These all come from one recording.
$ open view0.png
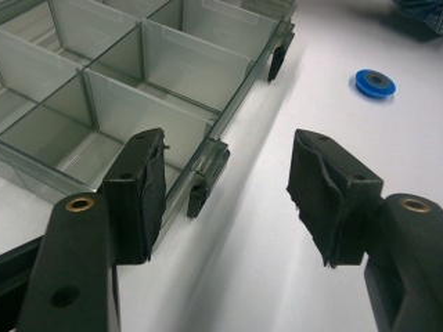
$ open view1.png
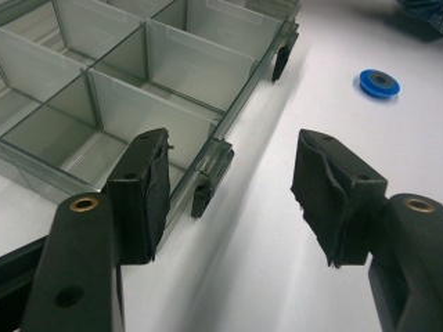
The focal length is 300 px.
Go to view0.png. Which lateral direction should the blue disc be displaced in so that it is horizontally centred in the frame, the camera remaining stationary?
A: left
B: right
A
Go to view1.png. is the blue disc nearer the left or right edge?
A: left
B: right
B
